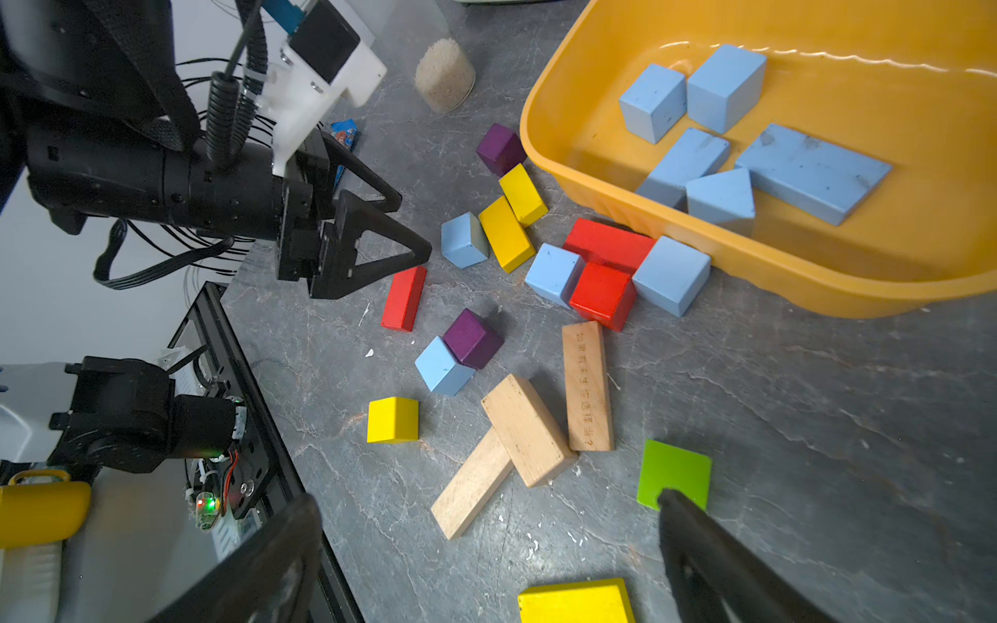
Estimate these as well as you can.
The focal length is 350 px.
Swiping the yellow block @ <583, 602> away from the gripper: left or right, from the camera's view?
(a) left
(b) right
b
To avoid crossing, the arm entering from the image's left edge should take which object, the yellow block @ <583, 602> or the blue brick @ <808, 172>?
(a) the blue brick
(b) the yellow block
b
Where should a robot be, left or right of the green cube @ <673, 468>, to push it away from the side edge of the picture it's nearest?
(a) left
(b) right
b
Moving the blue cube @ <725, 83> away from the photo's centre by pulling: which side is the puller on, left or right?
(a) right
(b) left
a
